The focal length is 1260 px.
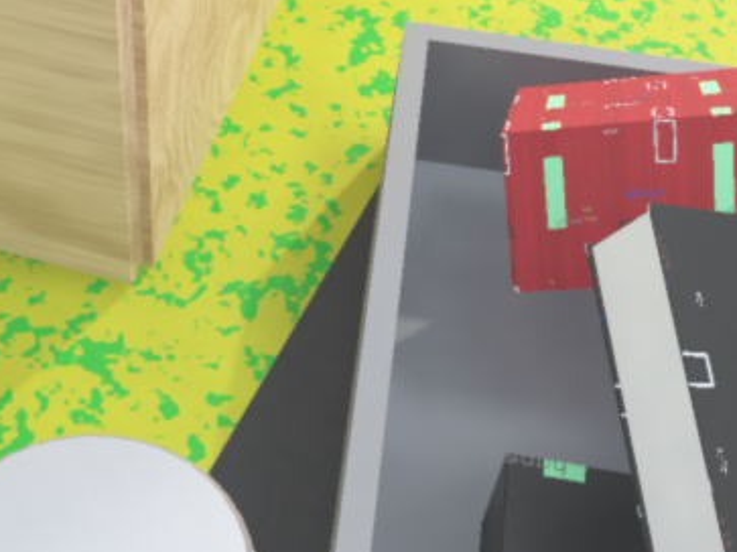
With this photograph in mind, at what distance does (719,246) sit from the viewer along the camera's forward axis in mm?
391

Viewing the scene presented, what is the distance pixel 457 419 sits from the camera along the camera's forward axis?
51.8cm

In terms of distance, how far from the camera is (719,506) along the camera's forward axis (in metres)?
0.35

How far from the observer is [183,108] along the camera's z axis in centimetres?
54.4
